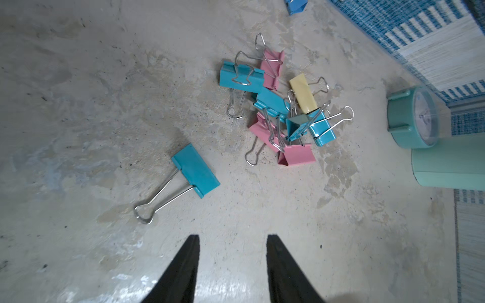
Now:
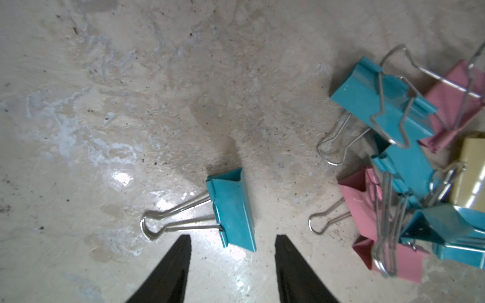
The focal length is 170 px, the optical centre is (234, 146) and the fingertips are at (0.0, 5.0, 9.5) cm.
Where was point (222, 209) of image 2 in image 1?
[189, 173]
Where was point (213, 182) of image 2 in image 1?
[177, 158]
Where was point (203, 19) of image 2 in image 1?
[131, 68]
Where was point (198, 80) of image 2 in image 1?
[140, 101]
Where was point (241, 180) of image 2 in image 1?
[194, 150]
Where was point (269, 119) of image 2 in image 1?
[193, 108]
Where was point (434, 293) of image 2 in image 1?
[335, 170]
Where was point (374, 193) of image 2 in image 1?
[268, 125]
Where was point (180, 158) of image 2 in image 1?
[147, 153]
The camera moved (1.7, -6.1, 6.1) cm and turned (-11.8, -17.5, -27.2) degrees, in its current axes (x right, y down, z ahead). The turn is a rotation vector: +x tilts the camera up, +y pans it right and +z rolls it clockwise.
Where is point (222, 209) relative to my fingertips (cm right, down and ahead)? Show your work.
Same point in image 1: (189, 173)
Lens distortion: small
Corrected for the turn = (189, 173) rotated by (11.8, 17.5, 27.2) degrees = (241, 128)
Disparity in y = 128 - 209 = -81 px
Pixels from centre = 128 - 146 = -18 px
Depth = (focal length * move down - pixels from centre * move ahead) / disparity = (170 * (-6.1) - (-18) * 6.1) / (-81) = (-1037 - (-109.8)) / (-81) = -927.2 / (-81) = 11.4 cm
Right of the camera: about -0.9 cm
Down from the camera: about 3.9 cm
Offset = (right, down, depth) - fingertips = (-0.9, 3.9, 11.4) - (0.0, 5.0, 9.5) = (-0.9, -1.1, 1.9) cm
Between the fingers? no
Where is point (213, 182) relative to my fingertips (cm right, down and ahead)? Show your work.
Same point in image 1: (177, 158)
Lens distortion: small
Corrected for the turn = (177, 158) rotated by (11.8, 17.5, 27.2) degrees = (238, 109)
Disparity in y = 109 - 182 = -73 px
Pixels from centre = 109 - 146 = -37 px
Depth = (focal length * move down - pixels from centre * move ahead) / disparity = (170 * (-6.1) - (-37) * 6.1) / (-73) = (-1037 - (-225.7)) / (-73) = -811.3 / (-73) = 11.1 cm
Right of the camera: about -1.4 cm
Down from the camera: about 2.2 cm
Offset = (right, down, depth) - fingertips = (-1.4, 2.2, 11.1) - (0.0, 5.0, 9.5) = (-1.4, -2.8, 1.6) cm
Between the fingers? no
